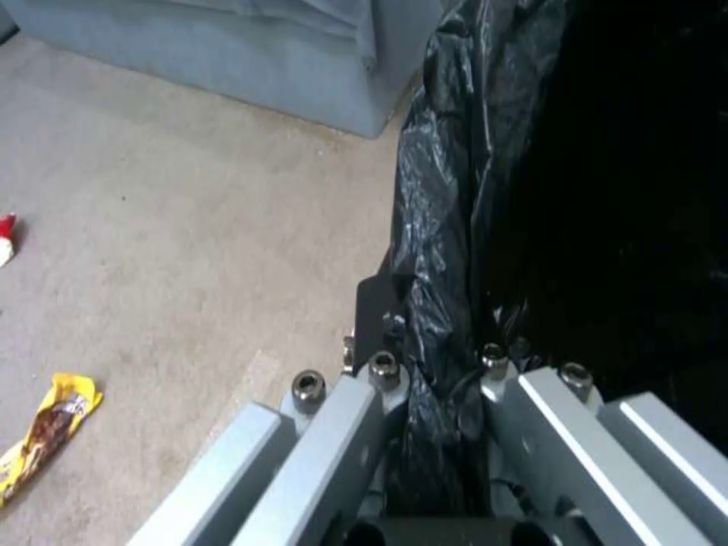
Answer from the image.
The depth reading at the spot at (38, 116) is 99.4 cm.
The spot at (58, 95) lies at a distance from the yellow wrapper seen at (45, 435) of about 83.9 cm.
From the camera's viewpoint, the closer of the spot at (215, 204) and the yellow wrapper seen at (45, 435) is the yellow wrapper seen at (45, 435).
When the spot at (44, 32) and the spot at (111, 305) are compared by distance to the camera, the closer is the spot at (111, 305).
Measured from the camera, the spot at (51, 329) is 65.0 cm away.
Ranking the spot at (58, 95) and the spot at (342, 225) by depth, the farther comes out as the spot at (58, 95).
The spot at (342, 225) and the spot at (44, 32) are 120.3 cm apart.
